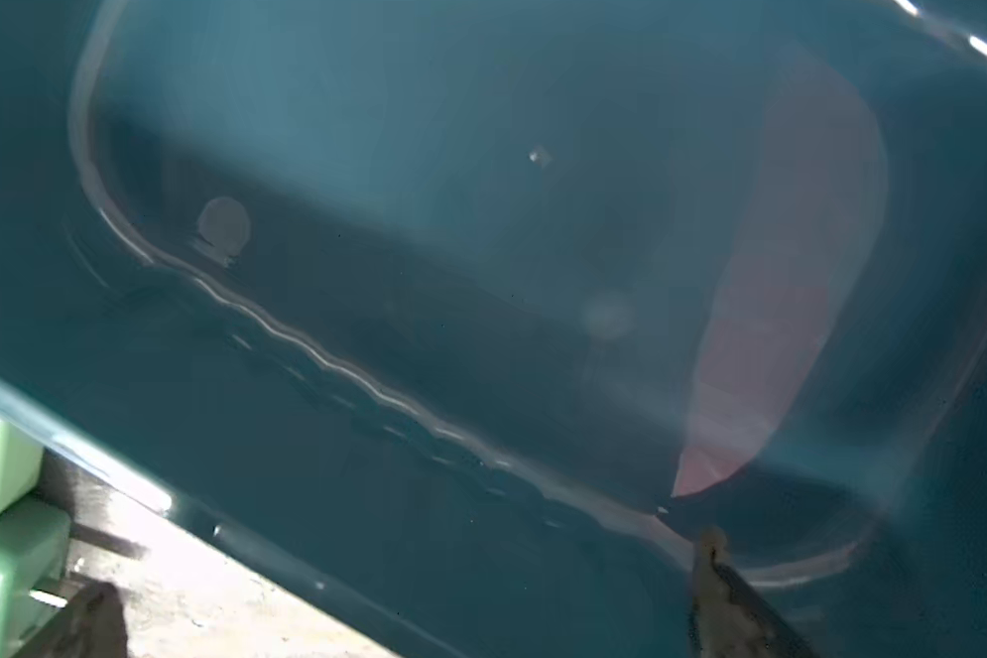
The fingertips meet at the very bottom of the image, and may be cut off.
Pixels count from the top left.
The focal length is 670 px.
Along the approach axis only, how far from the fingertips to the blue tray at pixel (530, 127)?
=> 9.8 centimeters
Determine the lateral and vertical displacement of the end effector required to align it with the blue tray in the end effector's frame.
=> 3.0 centimeters right, 4.4 centimeters up
